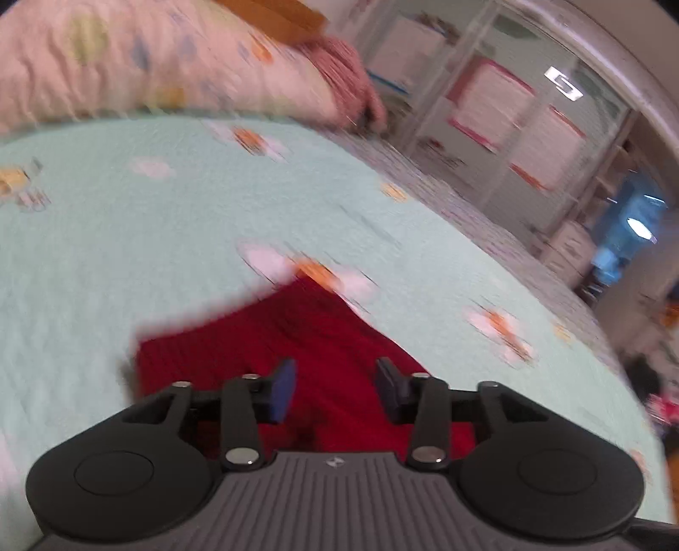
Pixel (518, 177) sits 1.910 m from the camera.
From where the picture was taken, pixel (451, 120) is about 1.917 m away.
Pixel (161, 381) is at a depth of 0.125 m.
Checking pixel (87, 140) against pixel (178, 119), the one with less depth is pixel (87, 140).
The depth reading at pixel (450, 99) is 1.850 m.
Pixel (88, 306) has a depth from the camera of 0.134 m.
